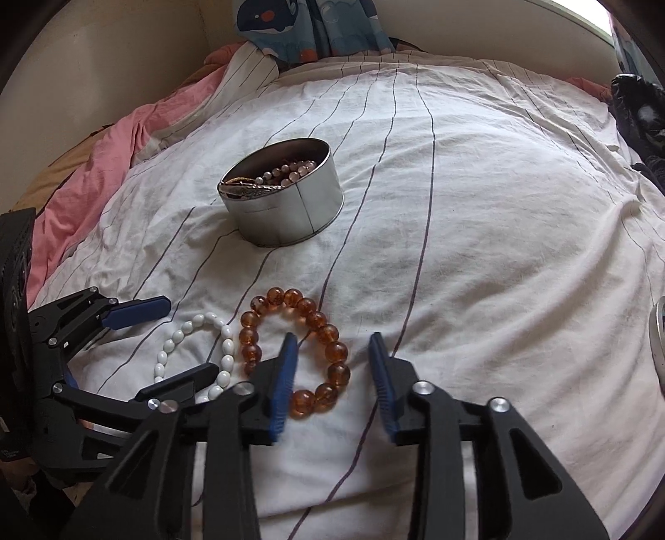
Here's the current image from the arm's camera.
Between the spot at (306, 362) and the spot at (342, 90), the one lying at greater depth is the spot at (342, 90).
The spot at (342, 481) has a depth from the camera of 8.3 centimetres.
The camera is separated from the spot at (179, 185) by 24.7 centimetres.
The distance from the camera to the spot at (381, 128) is 28.2 centimetres.
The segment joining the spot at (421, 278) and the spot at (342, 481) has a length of 11.2 centimetres.
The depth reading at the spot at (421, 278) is 13.8 centimetres.
